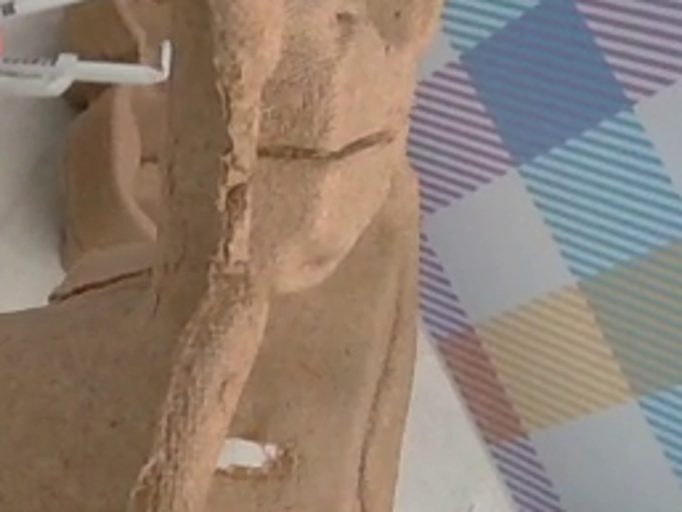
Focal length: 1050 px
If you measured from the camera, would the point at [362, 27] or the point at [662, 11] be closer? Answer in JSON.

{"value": "point at [362, 27]"}

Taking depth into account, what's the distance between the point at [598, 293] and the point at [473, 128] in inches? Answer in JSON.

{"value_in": 5.6}

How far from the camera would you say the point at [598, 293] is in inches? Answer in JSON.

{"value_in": 29.3}

